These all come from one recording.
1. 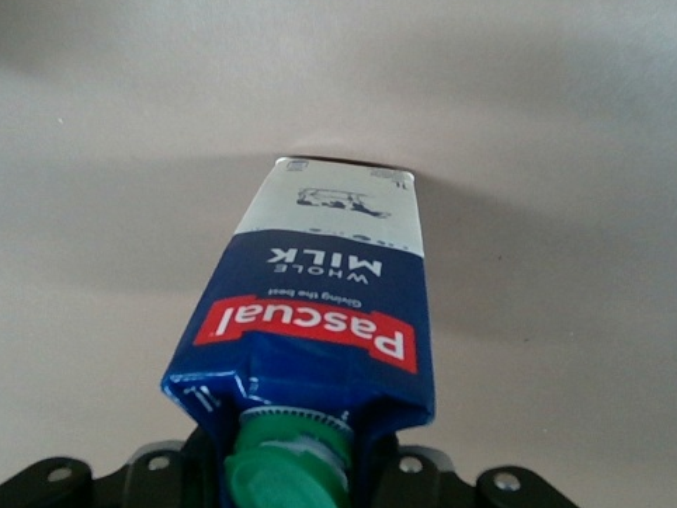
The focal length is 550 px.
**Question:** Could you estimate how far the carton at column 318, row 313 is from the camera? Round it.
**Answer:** approx. 14 centimeters

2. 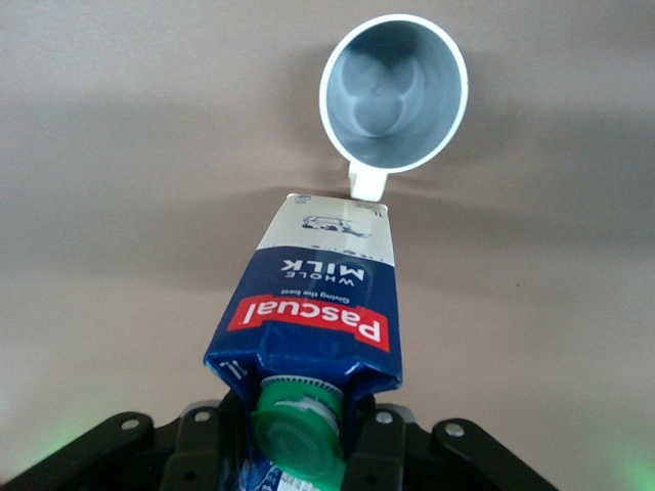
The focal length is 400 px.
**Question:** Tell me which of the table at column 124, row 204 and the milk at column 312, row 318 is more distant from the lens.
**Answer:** the table

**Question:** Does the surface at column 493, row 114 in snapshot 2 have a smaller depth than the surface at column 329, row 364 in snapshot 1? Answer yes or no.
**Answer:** no

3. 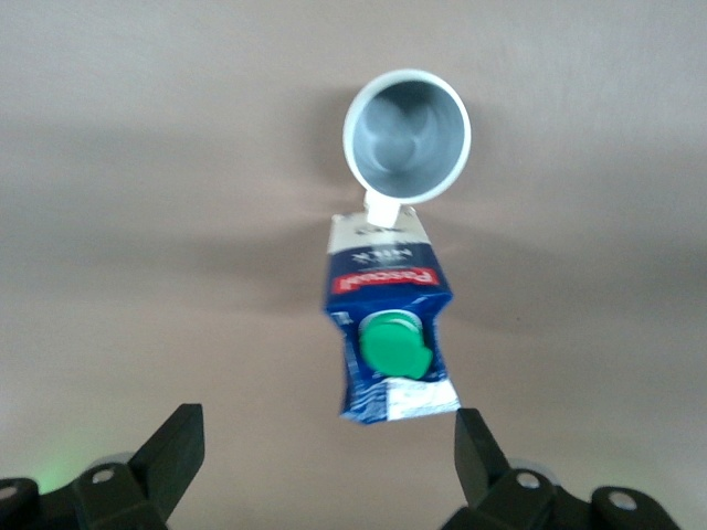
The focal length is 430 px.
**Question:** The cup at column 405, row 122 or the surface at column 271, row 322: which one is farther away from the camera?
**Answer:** the surface at column 271, row 322

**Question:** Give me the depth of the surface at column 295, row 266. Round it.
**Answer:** approx. 41 centimeters

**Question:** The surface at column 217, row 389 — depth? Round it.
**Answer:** approx. 46 centimeters

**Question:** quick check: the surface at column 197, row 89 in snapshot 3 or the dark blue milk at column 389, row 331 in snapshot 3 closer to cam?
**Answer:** the dark blue milk at column 389, row 331 in snapshot 3

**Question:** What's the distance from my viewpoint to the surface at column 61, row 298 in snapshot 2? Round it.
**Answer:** approx. 39 centimeters

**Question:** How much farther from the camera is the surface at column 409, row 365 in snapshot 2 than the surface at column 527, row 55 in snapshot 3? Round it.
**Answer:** 7 centimeters

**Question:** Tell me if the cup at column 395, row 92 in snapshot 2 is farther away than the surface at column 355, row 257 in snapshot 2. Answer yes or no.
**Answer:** yes

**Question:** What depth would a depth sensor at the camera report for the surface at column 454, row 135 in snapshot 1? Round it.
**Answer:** approx. 29 centimeters

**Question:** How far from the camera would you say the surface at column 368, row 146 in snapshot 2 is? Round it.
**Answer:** approx. 27 centimeters

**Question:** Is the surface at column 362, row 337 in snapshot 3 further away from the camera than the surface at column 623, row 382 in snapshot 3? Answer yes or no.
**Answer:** no

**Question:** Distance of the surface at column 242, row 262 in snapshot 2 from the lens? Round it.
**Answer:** approx. 37 centimeters

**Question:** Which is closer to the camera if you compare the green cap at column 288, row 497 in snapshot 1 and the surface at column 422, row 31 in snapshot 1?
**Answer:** the green cap at column 288, row 497 in snapshot 1

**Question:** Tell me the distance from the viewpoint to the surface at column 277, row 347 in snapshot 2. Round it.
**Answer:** approx. 12 centimeters

